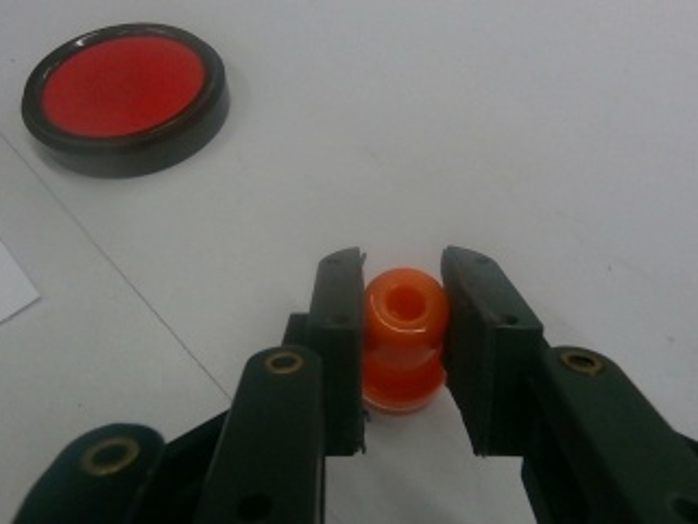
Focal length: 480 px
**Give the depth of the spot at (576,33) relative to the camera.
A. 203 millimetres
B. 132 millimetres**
A

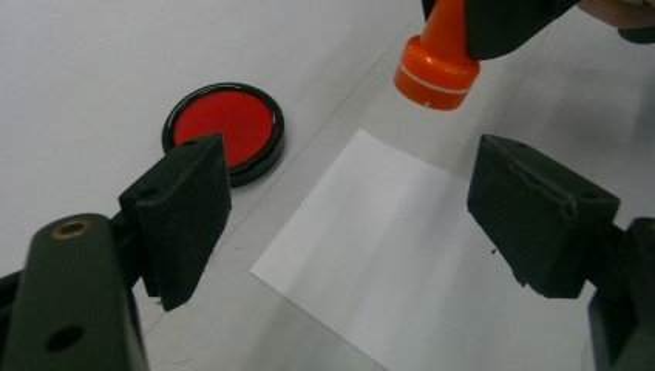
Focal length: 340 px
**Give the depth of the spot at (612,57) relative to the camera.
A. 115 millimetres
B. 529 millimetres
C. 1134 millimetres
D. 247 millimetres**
D

